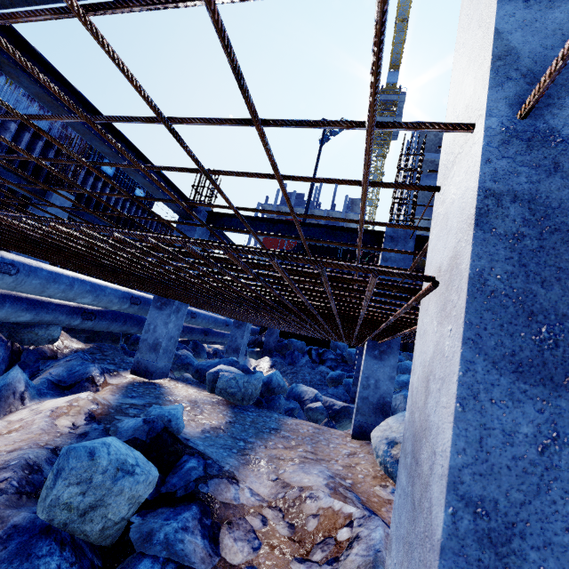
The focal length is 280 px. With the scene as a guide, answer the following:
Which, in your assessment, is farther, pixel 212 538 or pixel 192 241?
pixel 212 538

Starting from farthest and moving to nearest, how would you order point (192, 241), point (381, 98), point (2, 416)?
point (381, 98) → point (2, 416) → point (192, 241)

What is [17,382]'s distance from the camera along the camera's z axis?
4.44 m

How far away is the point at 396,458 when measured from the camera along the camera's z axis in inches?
138

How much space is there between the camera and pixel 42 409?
387 cm

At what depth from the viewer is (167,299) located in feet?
22.1

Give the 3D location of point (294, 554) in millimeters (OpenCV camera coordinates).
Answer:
(81, 2149, 2266)

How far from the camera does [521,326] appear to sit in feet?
2.52

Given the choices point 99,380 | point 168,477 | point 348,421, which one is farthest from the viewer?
point 348,421

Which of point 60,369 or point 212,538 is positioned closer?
point 212,538

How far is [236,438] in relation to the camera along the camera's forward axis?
400 centimetres

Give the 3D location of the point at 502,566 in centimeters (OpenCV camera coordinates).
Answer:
(51, 66, 66)

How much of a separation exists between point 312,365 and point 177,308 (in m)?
9.31

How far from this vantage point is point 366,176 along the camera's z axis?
1.35m

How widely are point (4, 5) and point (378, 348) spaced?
646 centimetres

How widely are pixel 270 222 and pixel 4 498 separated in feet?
19.7

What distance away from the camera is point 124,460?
2057mm

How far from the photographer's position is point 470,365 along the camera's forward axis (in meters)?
0.77

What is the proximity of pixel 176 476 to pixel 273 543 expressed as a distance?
1.16 m

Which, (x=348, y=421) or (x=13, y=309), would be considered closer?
(x=13, y=309)

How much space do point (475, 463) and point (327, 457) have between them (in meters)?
3.89

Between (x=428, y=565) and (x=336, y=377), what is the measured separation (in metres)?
11.3

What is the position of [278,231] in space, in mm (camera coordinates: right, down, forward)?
(-139, -1272, 6840)
